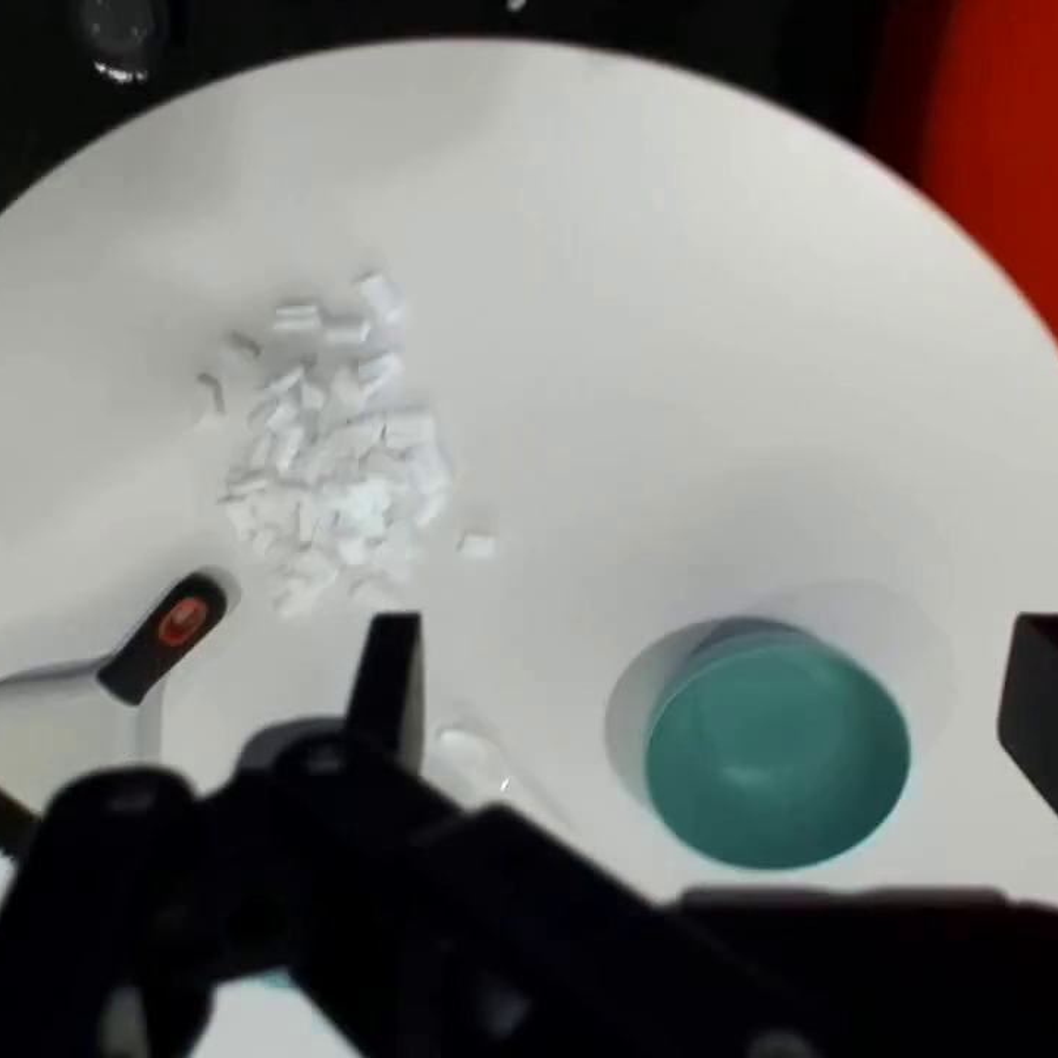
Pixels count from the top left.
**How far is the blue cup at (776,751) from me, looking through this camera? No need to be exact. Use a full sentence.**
The camera sees the blue cup at (776,751) at a depth of 75 centimeters.

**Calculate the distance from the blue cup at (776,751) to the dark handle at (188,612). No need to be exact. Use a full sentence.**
The 3D distance between the blue cup at (776,751) and the dark handle at (188,612) comes to 41 centimeters.

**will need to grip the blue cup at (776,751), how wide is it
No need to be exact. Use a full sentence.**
Side to side, the width of the blue cup at (776,751) is about 17 centimeters.

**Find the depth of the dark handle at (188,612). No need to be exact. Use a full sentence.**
Relative to the camera, the dark handle at (188,612) sits at a depth of 72 centimeters.

